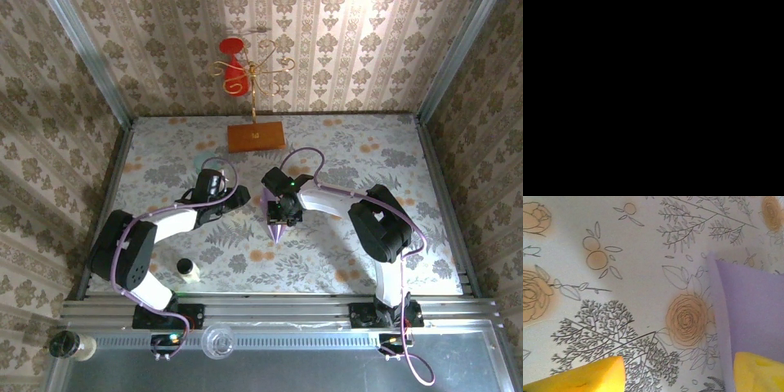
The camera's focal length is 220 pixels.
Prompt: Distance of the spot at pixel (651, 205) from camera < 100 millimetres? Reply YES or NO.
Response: NO

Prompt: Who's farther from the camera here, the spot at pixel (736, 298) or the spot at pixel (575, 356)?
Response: That's the spot at pixel (736, 298).

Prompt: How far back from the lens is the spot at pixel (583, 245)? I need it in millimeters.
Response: Somewhere near 131 millimetres.

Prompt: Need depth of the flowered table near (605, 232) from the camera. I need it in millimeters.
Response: That's 138 millimetres.

